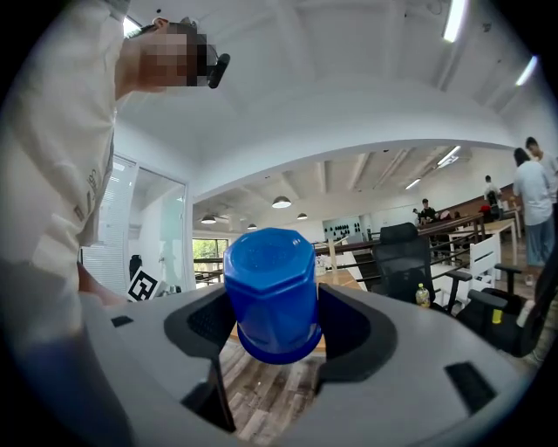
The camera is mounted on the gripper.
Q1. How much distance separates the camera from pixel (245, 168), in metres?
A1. Roughly 1.950 m from the viewpoint.

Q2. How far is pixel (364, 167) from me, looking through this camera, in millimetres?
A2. Roughly 4439 mm from the viewpoint.

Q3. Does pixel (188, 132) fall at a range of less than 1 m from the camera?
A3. No.

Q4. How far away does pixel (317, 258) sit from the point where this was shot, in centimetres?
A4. Around 117.6 cm.

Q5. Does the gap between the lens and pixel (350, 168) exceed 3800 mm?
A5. Yes.

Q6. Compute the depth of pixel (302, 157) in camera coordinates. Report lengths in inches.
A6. The depth is 64.6 in.

